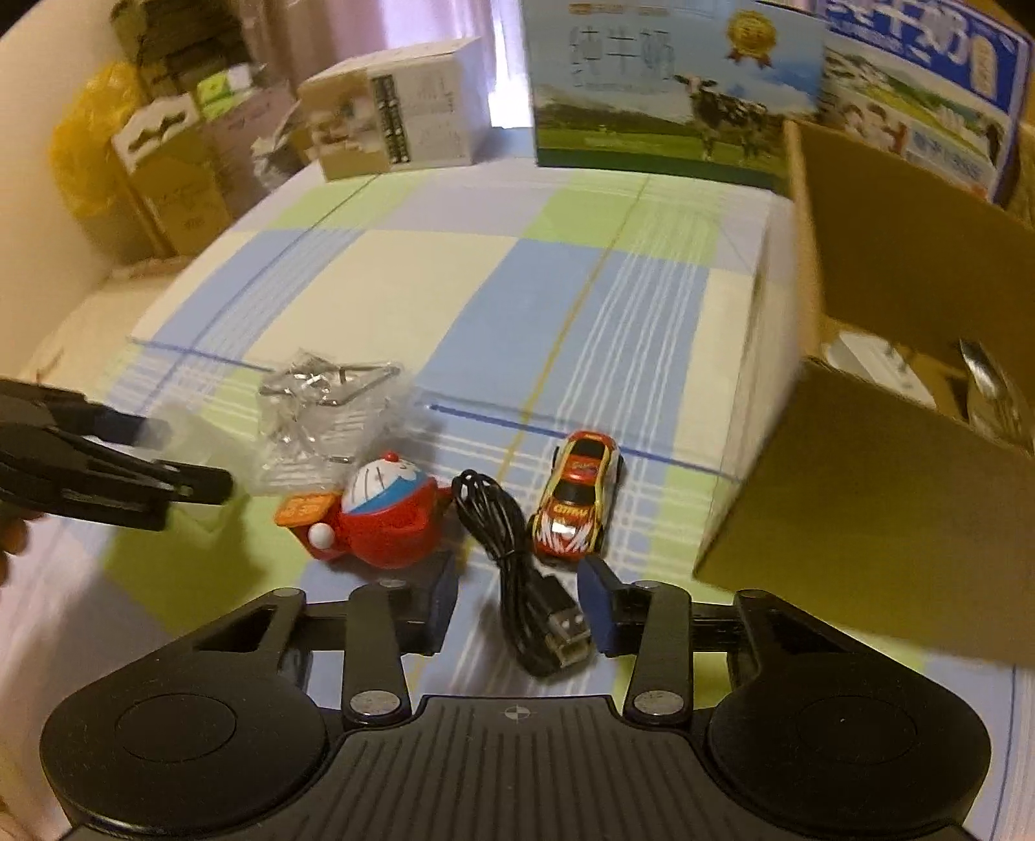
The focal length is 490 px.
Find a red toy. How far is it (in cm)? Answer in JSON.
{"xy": [386, 521], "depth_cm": 17.4}
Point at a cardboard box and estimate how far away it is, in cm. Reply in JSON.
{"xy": [860, 503], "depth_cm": 10.5}
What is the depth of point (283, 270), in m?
0.365
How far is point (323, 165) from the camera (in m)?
0.451
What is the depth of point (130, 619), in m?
0.190
